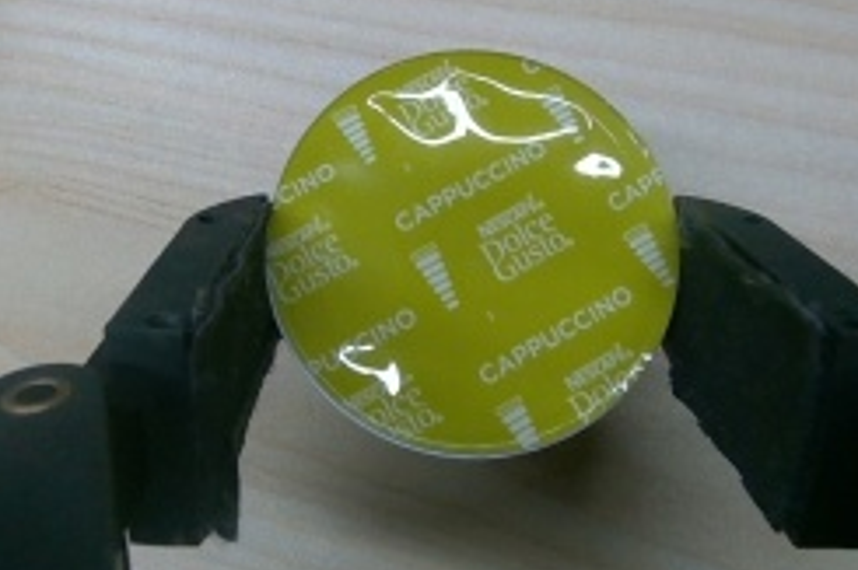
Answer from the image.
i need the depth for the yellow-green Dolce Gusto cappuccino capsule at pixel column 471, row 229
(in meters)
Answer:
About 0.083 meters.
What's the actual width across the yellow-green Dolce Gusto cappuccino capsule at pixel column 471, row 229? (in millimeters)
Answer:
roughly 46 millimeters
